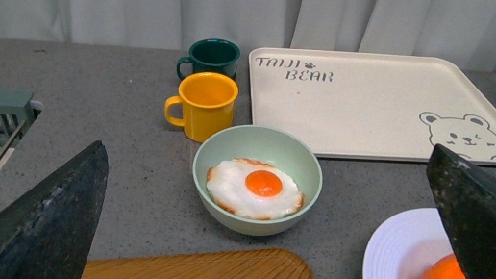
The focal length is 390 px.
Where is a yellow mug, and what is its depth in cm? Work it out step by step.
Location: (207, 96)
Opposite edges: (184, 131), (226, 76)
Span in pixels = √((226 − 184)² + (131 − 76)²) = 69 px
Real span ≈ 9.3 cm
Distance from the camera = focal length × real span / span in pixels = 390 × 9.3 / 69 = 52.6 cm
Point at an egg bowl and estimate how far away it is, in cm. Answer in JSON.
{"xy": [266, 144], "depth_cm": 46.0}
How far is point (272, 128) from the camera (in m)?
0.456
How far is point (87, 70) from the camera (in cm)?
65.5
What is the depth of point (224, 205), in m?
0.396
